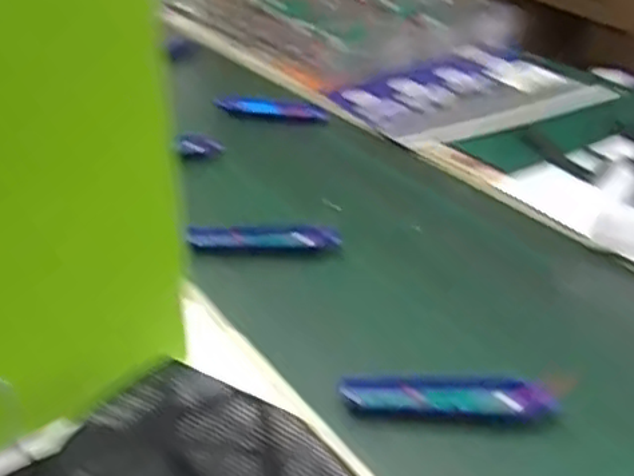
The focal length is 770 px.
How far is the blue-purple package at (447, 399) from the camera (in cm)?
66.4
